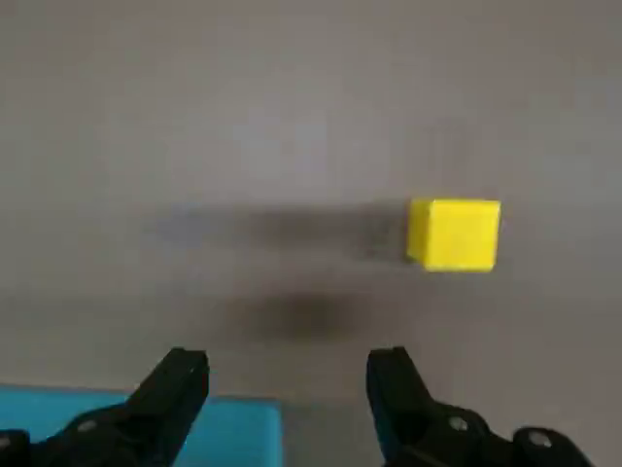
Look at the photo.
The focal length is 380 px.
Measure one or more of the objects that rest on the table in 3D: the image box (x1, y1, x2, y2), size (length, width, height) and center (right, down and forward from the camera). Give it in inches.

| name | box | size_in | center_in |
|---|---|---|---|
| yellow cube | [407, 199, 501, 271] | [2.1, 2.0, 1.9] | [4.1, -0.1, 11.3] |

